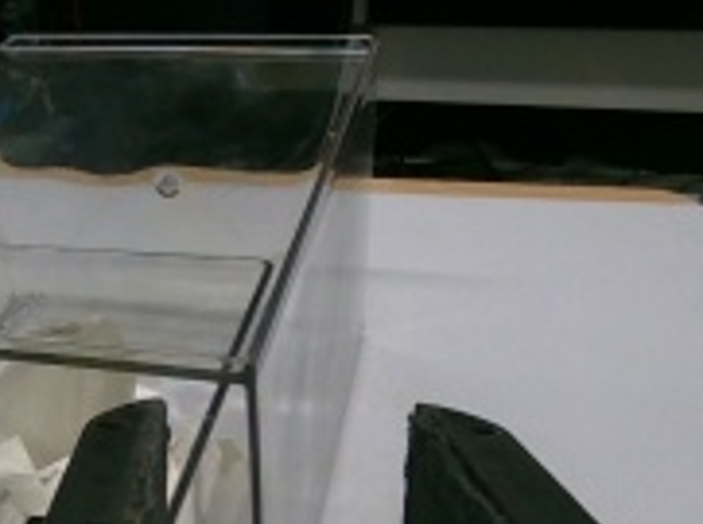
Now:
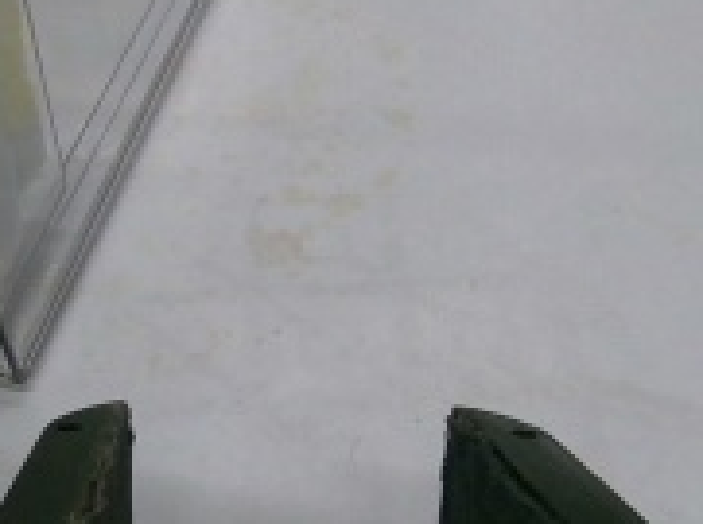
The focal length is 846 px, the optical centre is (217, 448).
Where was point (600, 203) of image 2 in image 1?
out of view
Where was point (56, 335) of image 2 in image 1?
out of view
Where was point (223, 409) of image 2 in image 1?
out of view
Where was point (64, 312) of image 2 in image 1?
out of view
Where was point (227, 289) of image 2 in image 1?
out of view
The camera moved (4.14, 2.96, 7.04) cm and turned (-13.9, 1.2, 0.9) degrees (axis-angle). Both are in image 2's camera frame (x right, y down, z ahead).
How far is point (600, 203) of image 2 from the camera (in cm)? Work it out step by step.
In image 1: out of view, so can't triangulate
Depth by eye: about 16.8 cm
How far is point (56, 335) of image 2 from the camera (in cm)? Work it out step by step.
In image 1: out of view, so can't triangulate
Depth by eye: about 15.5 cm
